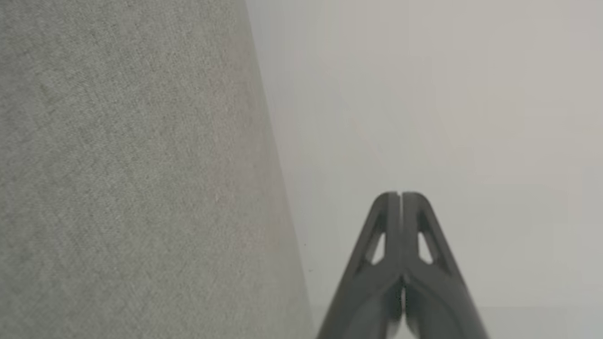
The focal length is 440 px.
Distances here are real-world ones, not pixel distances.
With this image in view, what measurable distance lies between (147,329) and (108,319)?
0.030 m

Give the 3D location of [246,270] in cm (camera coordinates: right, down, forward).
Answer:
(-4.0, 7.6, 35.9)

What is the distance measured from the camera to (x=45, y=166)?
0.179m

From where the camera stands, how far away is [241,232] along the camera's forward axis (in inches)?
13.67

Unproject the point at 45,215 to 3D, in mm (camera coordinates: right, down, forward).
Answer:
(-90, 16, 180)

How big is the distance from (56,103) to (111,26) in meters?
0.046

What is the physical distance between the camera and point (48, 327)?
18.6 centimetres

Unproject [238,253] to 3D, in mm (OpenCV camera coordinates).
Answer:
(-44, 60, 344)

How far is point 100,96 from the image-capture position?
0.664 feet

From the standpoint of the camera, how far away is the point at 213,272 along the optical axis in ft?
1.000

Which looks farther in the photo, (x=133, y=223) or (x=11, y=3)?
(x=133, y=223)

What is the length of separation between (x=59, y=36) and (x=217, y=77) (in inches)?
5.42

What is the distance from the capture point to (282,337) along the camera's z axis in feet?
1.507

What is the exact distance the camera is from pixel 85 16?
191 mm

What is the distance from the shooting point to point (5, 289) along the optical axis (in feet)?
0.553

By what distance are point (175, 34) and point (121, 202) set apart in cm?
9.7

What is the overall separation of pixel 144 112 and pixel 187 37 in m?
0.064

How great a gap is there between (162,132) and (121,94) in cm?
3.7

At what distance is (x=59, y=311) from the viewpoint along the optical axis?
7.47 inches
